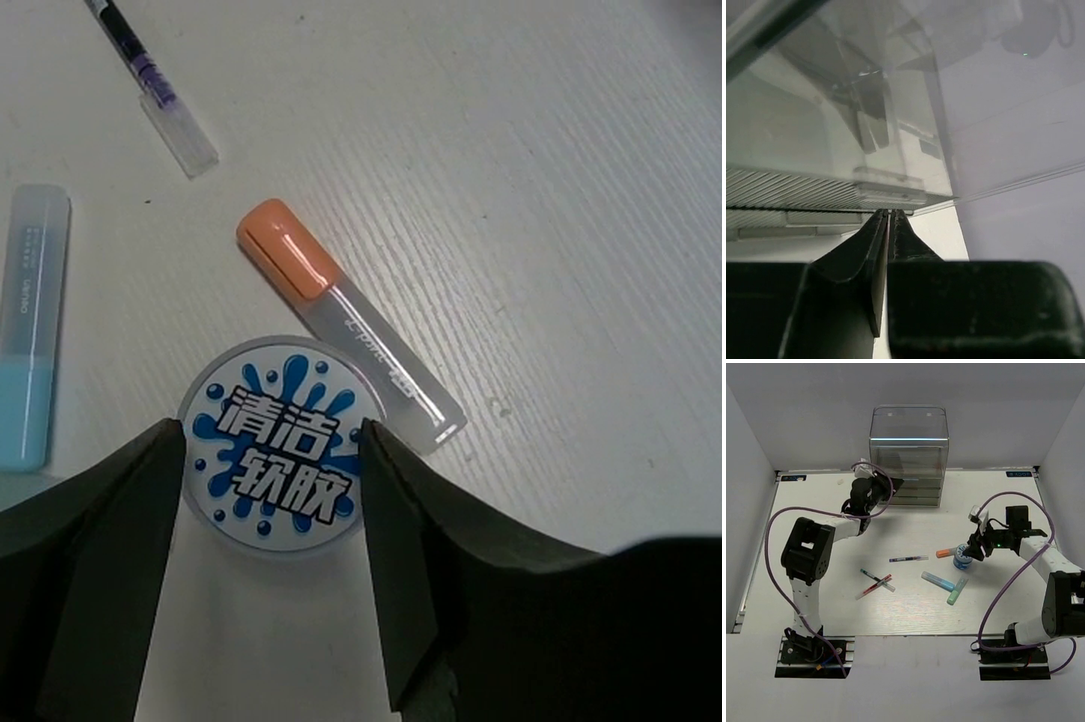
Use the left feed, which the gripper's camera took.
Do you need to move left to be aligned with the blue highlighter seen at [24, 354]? Yes.
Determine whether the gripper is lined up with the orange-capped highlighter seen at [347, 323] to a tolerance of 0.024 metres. No.
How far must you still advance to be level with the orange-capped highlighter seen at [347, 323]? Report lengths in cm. About 7.5 centimetres along the axis.
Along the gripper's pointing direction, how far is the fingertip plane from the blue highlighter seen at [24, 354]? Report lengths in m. Around 0.070 metres forward.
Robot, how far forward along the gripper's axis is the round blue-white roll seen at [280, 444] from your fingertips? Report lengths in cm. Looks like 0.8 centimetres.
